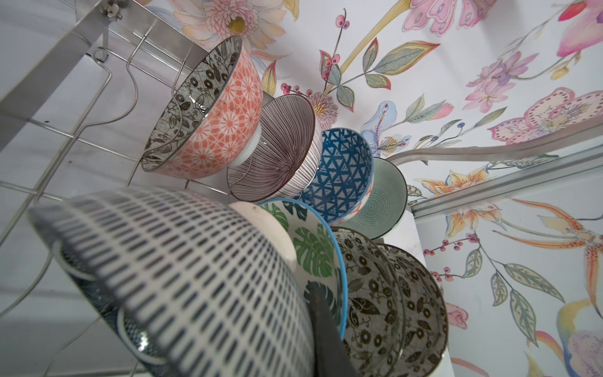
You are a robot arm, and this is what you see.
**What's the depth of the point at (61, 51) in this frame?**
The depth of the point at (61, 51) is 5.6 inches.

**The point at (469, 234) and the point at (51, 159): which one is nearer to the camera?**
Of the point at (469, 234) and the point at (51, 159), the one in front from the camera's view is the point at (51, 159).

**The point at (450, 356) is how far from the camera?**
From the lens, the point at (450, 356) is about 19.4 inches away.

